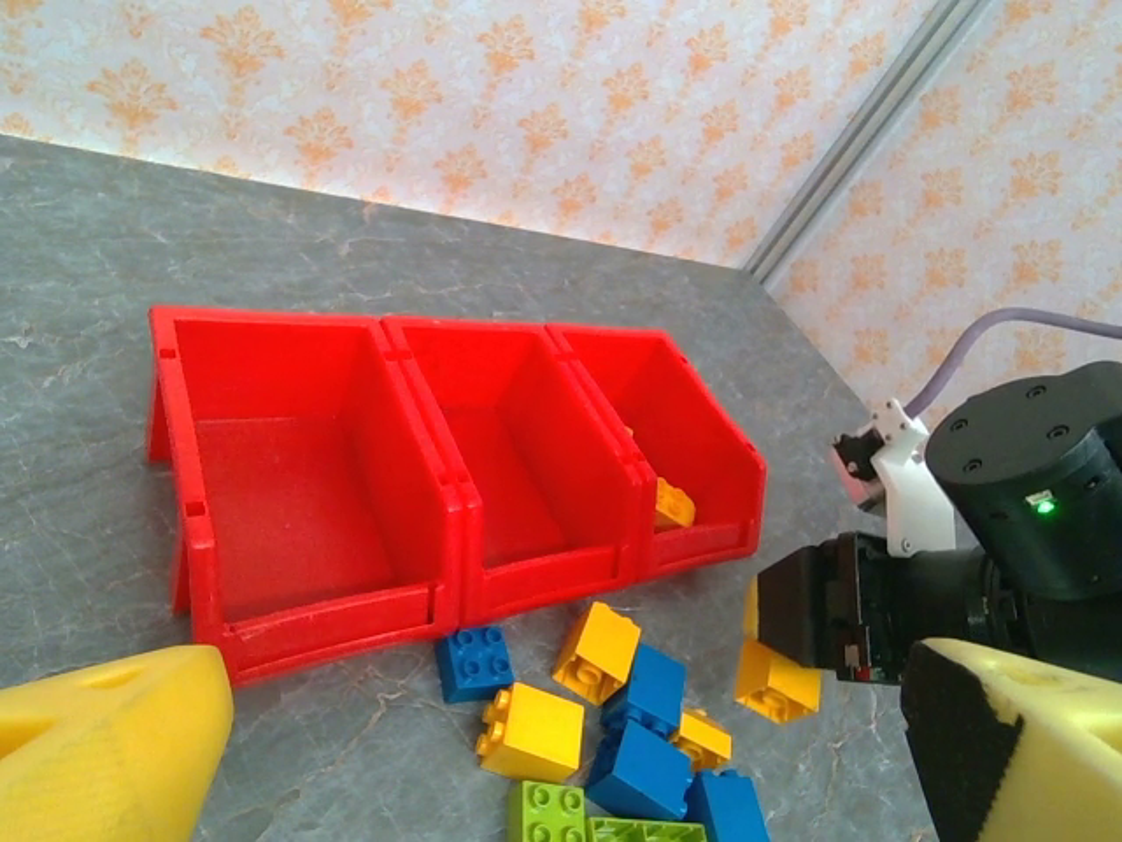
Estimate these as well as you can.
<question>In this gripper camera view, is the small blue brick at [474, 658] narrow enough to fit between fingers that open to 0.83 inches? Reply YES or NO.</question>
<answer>NO</answer>
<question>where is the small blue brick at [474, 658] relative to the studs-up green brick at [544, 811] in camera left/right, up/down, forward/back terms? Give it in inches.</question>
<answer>Left: 1.4 inches, up: 2.3 inches, forward: 1.3 inches</answer>
